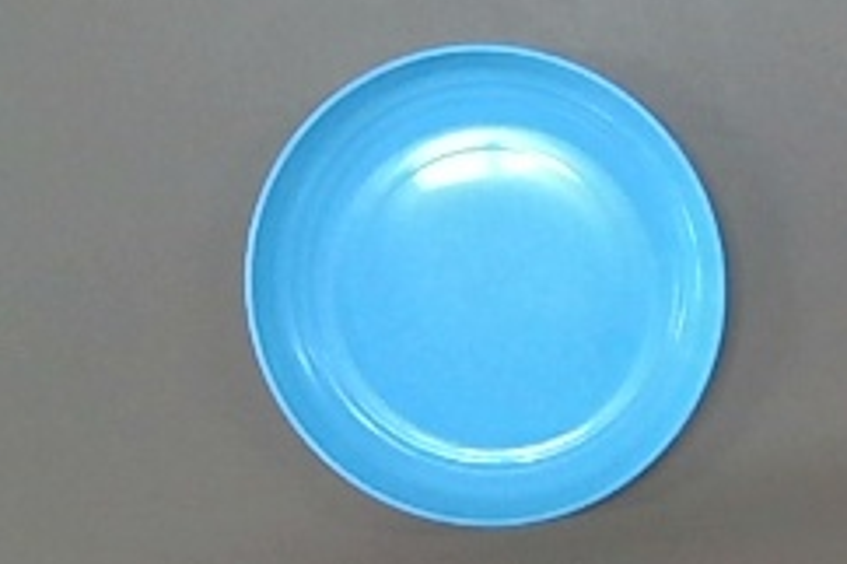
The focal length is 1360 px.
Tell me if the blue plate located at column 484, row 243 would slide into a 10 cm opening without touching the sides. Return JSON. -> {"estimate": false}
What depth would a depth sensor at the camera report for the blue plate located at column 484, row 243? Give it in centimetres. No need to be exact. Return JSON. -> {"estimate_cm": 57}
